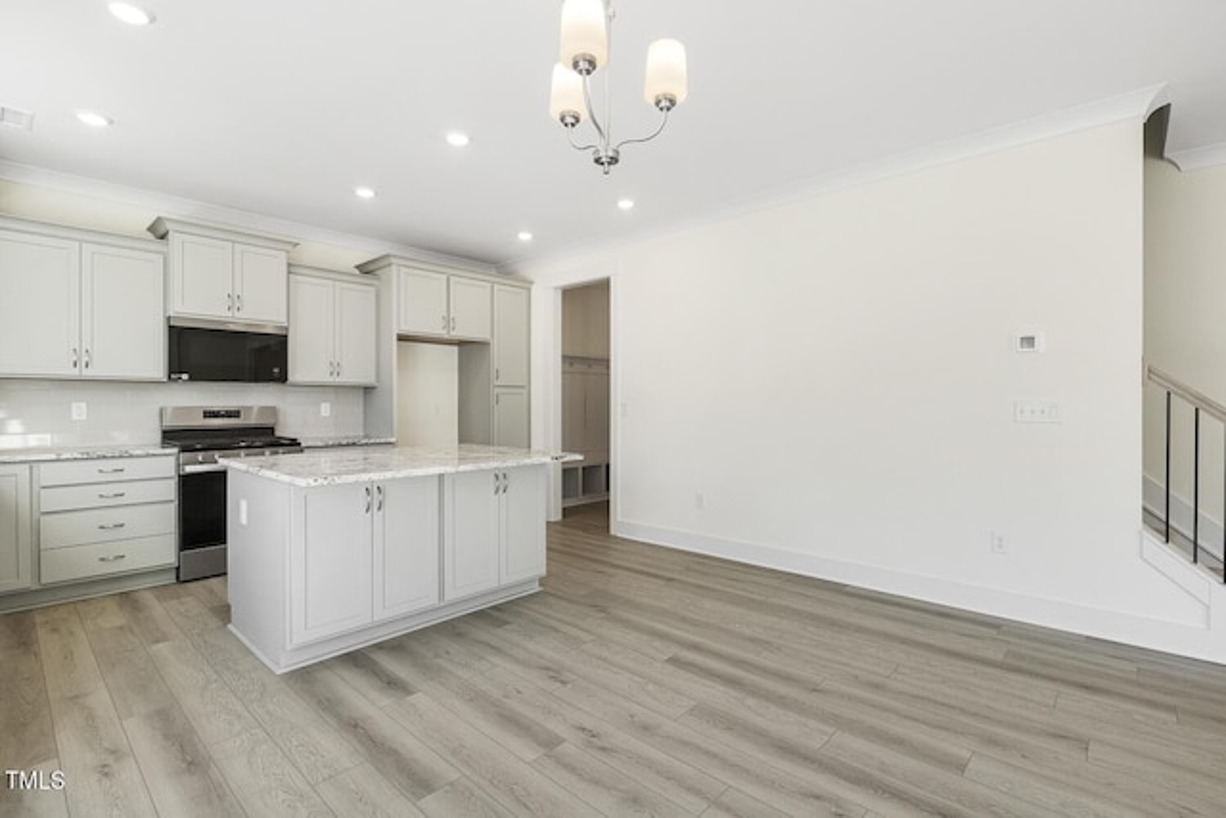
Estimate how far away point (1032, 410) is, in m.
3.217
